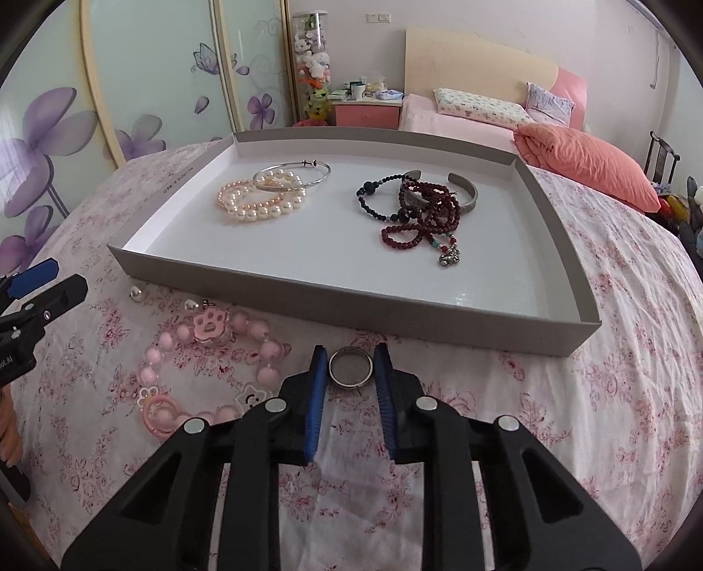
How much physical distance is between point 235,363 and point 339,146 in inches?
9.16

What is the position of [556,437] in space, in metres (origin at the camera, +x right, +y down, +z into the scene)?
(0.104, 0.077, 0.090)

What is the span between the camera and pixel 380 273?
0.528ft

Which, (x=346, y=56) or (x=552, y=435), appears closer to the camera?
(x=552, y=435)

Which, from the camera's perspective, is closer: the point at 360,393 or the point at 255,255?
the point at 360,393

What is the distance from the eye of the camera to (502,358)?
0.122 m

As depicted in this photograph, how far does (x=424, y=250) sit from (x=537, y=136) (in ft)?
3.955

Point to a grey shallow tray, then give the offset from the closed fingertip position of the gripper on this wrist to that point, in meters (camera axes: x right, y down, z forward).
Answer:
[335,303], offset (-0.008, -0.029, -0.010)

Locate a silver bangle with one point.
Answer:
(324,171)

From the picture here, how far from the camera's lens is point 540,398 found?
106mm

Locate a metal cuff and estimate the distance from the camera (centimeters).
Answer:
(472, 202), 19.4 centimeters

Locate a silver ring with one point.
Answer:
(351, 373)

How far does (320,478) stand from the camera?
0.092 metres

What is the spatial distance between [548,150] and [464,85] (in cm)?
112.8

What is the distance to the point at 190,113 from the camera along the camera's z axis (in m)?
0.896

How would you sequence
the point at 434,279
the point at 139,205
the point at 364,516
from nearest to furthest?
the point at 364,516, the point at 434,279, the point at 139,205

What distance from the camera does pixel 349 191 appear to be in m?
0.218

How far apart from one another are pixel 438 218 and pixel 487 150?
0.400 ft

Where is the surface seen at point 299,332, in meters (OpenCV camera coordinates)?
(-0.027, 0.025, 0.138)

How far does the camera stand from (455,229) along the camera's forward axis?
0.589ft

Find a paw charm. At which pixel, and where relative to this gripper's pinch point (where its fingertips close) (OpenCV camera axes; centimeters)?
(211, 324), offset (-7.7, -1.5, 0.4)

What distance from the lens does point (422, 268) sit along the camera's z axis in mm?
162
